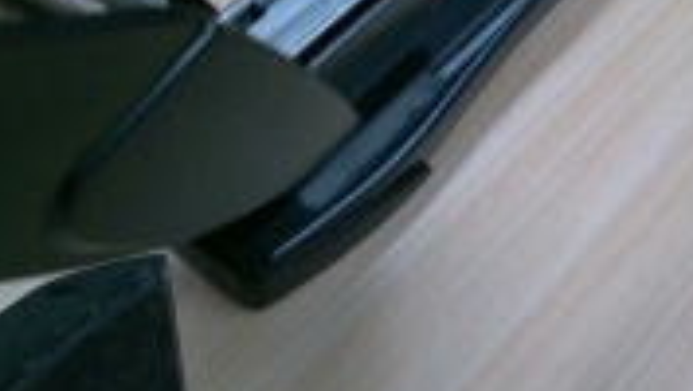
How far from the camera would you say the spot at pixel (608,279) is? About 0.187 m.
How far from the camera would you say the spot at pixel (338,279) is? Approximately 0.191 m.
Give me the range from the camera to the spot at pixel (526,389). I'd say 0.176 m.
